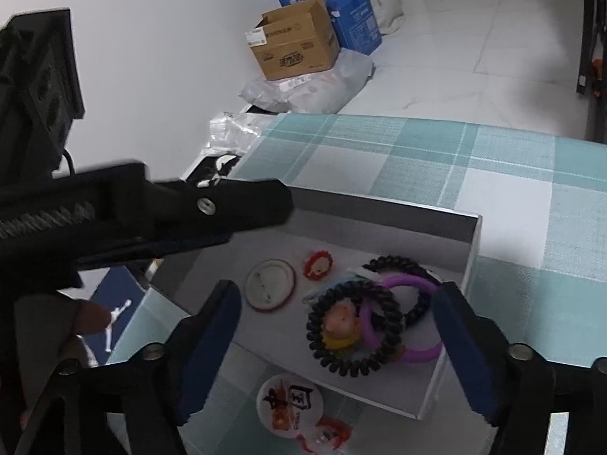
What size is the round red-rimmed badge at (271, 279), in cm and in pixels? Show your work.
True span ≈ 4.3 cm
Endpoints: (256, 311), (282, 259)
Span in the image = √((282 − 256)² + (311 − 259)²) = 58 px
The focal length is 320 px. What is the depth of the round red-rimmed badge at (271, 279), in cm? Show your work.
Depth = focal length × true span ÷ span in the image = 320 × 4.3 ÷ 58 = 23.7 cm
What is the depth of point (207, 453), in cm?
15.3
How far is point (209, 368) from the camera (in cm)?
7.6
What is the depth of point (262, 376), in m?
0.185
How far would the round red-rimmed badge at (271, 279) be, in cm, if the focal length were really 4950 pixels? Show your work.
Depth = focal length × true span ÷ span in the image = 4950 × 4.3 ÷ 58 = 367.0 cm
